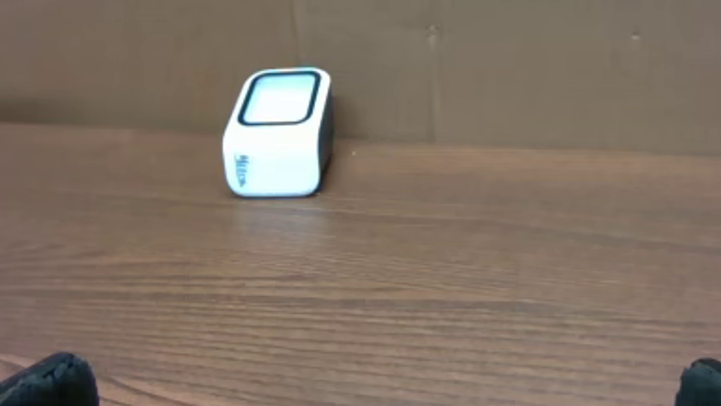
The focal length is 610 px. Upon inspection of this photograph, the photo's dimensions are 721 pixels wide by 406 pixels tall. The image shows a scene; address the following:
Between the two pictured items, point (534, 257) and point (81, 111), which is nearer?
point (534, 257)

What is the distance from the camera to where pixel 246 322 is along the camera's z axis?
0.419 metres

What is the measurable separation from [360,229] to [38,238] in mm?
287

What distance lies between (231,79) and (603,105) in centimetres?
41.7

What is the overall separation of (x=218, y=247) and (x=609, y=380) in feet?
1.028

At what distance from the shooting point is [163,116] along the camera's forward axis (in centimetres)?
78.1

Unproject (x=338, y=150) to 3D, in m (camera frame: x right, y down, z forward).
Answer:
(-0.024, -0.058, 0.669)

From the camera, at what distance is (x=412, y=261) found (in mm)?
465

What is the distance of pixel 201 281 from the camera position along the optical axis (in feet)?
1.532

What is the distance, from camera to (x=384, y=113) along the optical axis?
2.192 ft

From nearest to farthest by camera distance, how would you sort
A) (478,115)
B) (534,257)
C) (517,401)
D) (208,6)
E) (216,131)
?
(517,401) < (534,257) < (478,115) < (208,6) < (216,131)

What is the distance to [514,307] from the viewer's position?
15.90 inches

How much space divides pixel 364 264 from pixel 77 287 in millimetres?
219

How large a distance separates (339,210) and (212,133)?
27.4cm

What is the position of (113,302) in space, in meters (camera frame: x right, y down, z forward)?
(-0.179, 0.072, 0.456)

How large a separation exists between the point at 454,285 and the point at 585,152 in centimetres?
26.2

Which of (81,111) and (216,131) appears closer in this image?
(216,131)

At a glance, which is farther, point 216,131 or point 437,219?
point 216,131

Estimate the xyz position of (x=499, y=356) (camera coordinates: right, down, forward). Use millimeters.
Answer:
(84, 92, 367)

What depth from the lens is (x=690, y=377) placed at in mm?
92

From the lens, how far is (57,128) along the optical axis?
821mm

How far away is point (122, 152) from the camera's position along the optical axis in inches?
28.40

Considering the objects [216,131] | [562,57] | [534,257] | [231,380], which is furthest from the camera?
[216,131]
